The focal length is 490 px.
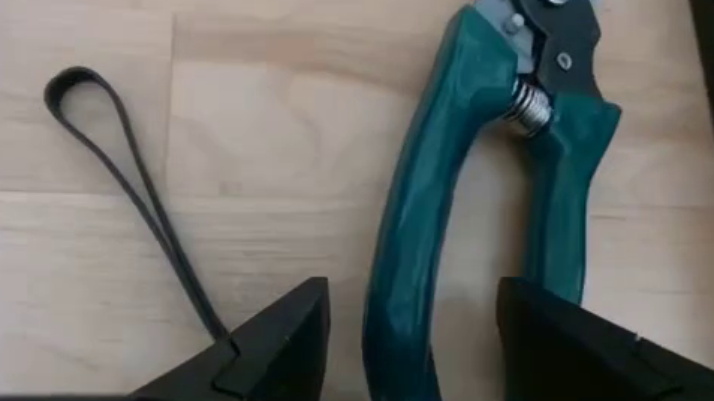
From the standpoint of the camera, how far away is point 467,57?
112 mm

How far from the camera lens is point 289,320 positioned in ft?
0.262

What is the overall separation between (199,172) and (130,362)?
0.143 ft

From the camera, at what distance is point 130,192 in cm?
10.9

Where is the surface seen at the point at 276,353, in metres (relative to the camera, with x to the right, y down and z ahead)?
(-0.011, 0.022, 0.068)

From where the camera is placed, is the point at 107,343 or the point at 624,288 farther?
the point at 624,288

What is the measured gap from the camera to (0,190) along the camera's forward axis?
104mm

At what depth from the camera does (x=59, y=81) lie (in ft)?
0.369

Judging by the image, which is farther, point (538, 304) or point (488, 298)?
point (488, 298)

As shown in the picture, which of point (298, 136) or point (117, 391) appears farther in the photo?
point (298, 136)

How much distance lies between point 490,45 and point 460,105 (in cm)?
1.7

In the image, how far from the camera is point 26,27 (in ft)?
0.377

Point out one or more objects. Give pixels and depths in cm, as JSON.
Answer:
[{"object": "pruning shears", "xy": [428, 189], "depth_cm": 10.4}]

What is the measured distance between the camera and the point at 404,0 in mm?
136

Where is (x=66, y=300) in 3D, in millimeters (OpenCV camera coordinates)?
(-61, 21, 101)

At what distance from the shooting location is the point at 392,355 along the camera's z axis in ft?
0.316

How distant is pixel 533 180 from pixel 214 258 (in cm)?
8.1

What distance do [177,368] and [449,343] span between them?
6.9 cm
